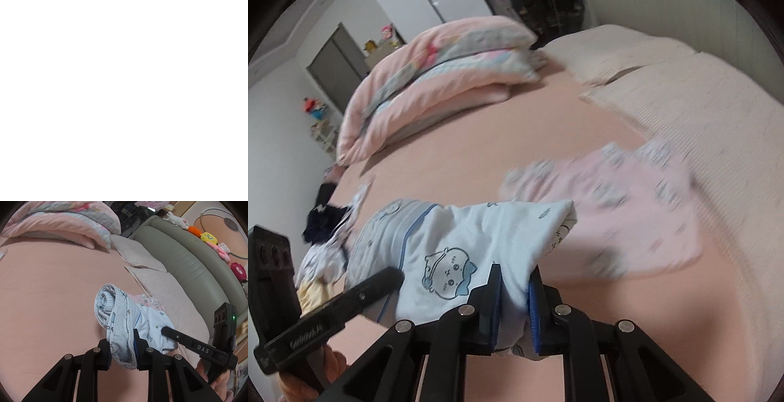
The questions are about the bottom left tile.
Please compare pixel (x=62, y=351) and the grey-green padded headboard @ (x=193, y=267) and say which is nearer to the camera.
Pixel (x=62, y=351) is the nearer one.
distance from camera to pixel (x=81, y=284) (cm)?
Roughly 29.1 centimeters from the viewpoint.
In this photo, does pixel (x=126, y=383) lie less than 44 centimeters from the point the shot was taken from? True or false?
True.
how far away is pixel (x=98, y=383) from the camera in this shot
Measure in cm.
About 15.3 centimeters.
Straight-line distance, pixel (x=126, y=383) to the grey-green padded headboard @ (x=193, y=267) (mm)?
approx 847 millimeters
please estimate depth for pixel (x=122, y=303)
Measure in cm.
11.3 centimeters.
